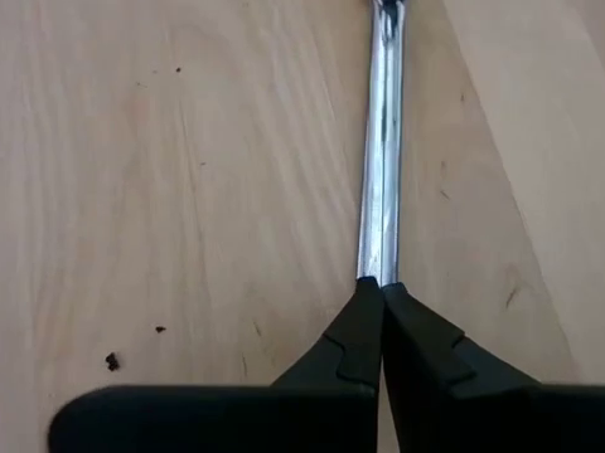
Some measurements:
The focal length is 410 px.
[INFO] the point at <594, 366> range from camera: 0.096 m.
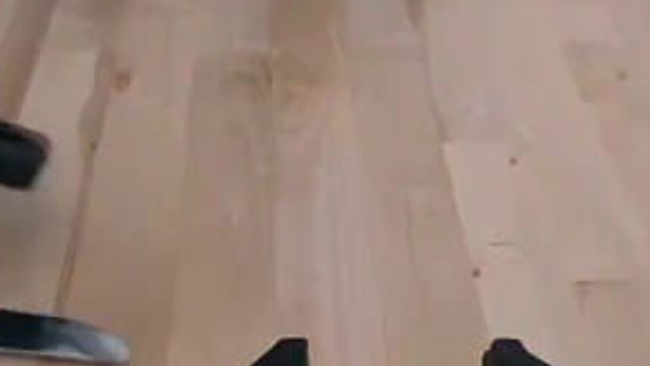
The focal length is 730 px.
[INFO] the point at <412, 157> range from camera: 0.402 m.
